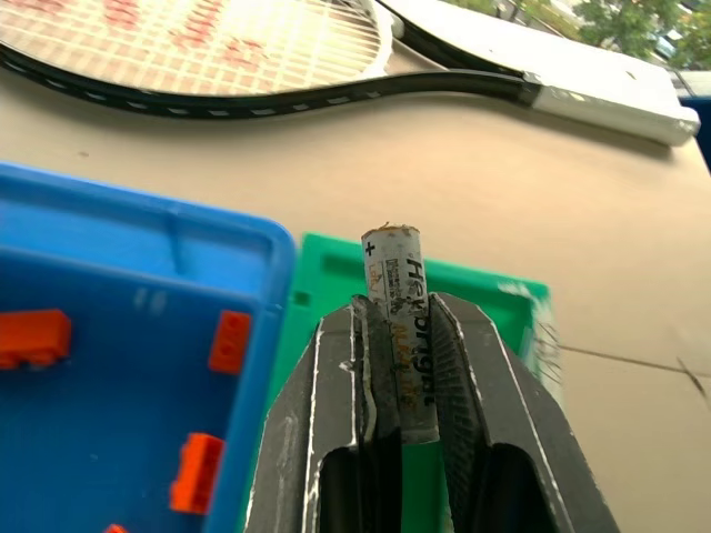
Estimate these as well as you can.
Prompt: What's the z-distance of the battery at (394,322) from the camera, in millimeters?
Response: Around 93 mm.

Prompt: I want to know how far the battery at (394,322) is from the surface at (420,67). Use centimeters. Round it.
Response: Around 34 cm.

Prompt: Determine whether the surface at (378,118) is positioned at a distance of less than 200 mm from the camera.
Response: Nope.

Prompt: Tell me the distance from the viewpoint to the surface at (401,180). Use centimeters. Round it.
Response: Around 31 cm.

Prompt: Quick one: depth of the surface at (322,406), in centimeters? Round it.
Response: Around 6 cm.

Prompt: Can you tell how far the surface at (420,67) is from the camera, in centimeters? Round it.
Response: Around 37 cm.

